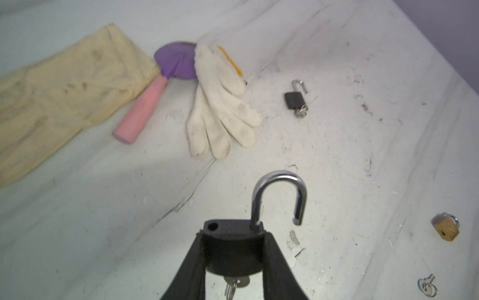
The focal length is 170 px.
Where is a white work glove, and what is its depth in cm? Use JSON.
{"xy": [218, 111], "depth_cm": 24.9}
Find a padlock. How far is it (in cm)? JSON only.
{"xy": [293, 97], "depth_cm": 29.5}
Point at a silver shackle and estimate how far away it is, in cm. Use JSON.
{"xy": [278, 175], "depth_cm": 8.3}
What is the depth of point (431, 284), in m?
0.226
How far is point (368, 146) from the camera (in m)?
0.296
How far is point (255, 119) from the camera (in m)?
0.271
